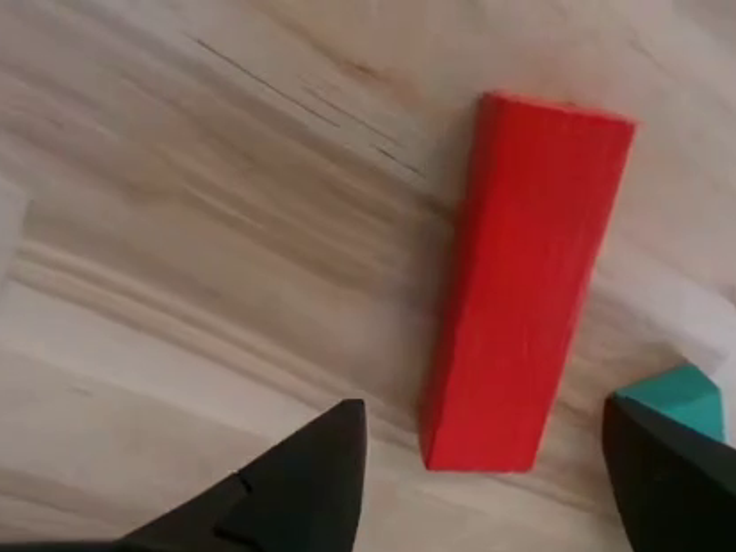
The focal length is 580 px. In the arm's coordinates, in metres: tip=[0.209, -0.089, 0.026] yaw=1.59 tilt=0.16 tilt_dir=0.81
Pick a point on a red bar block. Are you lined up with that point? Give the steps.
Red bar block: at (530, 330)
Going straight down, the gripper lands at: (467, 353)
Gap right in the picture ≈ 0.014 m
Gap up in the picture ≈ 0.005 m
Picture right, in the arm's axes = (cos(yaw), sin(yaw)) = (cos(1.59), sin(1.59)) = (-0.019, 1.000)
Picture up, in the arm's axes = (-sin(yaw), cos(yaw)) = (-1.000, -0.019)
Move = gap right × picture right + gap up × picture up = 0.014 × (-0.019, 1.000) + 0.005 × (-1.000, -0.019) = (-0.005, 0.014) m
Goal = tip + move = (0.209, -0.089) + (-0.005, 0.014) = (0.204, -0.075) m
Distance to move = √((-0.005)² + 0.014²) = 0.015 m
Lined up (within 0.02 m)? 0.015 < 0.02, so yes
